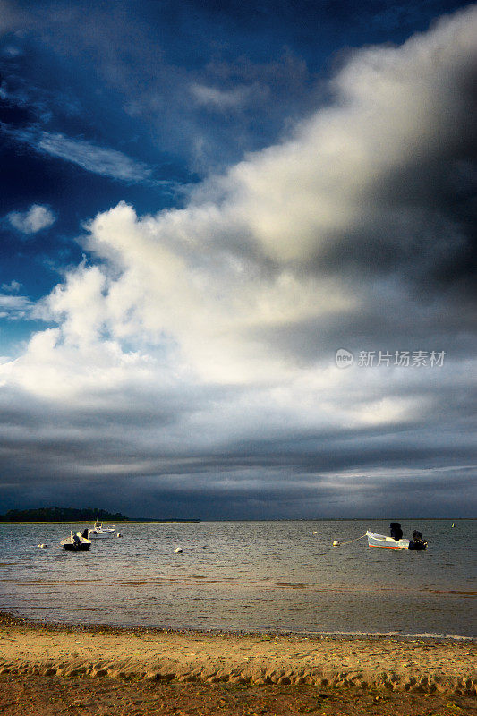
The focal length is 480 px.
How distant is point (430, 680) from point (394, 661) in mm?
2065

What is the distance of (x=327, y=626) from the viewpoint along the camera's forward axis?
70.7 ft

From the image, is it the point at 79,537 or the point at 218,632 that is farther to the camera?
the point at 79,537

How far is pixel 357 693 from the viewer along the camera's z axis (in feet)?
38.1

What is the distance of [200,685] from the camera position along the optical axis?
1223cm

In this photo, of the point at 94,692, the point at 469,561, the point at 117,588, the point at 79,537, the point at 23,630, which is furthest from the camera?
the point at 79,537

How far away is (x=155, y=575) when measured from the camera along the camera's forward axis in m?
43.5

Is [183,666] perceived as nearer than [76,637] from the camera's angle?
Yes

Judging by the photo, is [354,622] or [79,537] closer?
[354,622]

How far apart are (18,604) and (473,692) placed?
1006 inches

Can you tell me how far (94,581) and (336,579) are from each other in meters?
19.6

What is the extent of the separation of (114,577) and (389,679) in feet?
112

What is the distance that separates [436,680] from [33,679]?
34.5 ft

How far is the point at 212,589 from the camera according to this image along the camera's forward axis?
33562 millimetres

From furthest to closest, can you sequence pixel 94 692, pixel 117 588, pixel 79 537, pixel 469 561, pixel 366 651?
pixel 79 537
pixel 469 561
pixel 117 588
pixel 366 651
pixel 94 692

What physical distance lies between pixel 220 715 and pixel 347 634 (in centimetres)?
1154

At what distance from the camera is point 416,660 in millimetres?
14688

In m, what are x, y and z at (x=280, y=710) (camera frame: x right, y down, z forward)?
(0.92, 7.72, 10.52)

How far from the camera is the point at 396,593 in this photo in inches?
1241

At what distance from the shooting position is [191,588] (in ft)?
112

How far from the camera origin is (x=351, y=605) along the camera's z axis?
2683cm

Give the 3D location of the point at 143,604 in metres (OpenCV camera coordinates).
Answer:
(-5.47, 14.23, 27.69)

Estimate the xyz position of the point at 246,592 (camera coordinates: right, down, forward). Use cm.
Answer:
(54, 1573, 3225)
